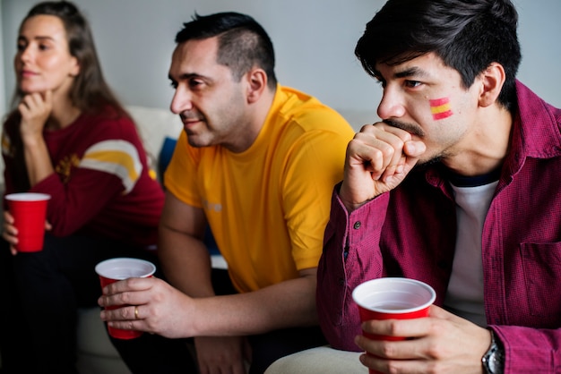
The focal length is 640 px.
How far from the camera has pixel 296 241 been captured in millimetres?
1442

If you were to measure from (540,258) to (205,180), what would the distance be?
92 centimetres

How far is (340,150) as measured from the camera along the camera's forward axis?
1479 millimetres

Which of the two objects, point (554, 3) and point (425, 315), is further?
point (554, 3)

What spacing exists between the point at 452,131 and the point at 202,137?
2.39 feet

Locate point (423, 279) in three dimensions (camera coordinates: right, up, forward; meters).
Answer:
(0.29, -0.19, 1.32)

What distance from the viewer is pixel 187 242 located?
1.82 metres

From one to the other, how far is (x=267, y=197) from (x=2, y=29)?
243cm

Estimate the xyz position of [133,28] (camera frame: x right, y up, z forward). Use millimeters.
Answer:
(-694, 754, 3049)

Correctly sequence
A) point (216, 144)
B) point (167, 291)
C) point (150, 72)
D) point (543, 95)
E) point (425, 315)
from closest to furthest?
1. point (425, 315)
2. point (167, 291)
3. point (216, 144)
4. point (543, 95)
5. point (150, 72)

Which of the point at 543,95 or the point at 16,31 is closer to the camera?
the point at 543,95

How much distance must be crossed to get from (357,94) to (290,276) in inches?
42.2

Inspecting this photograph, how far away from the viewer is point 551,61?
6.79 feet

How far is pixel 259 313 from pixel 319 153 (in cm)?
39

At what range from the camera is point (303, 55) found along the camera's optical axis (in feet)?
8.42

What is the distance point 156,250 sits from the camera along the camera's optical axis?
7.15 feet

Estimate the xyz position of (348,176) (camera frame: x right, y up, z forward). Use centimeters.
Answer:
(13, 2, 119)

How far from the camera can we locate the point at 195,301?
1.48 m

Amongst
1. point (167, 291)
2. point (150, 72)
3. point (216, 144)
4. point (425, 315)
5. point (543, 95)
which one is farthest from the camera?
point (150, 72)

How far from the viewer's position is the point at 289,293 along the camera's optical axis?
1455 mm

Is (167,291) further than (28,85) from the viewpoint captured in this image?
No

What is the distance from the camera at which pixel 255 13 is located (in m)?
2.66

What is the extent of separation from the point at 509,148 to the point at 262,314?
65 centimetres
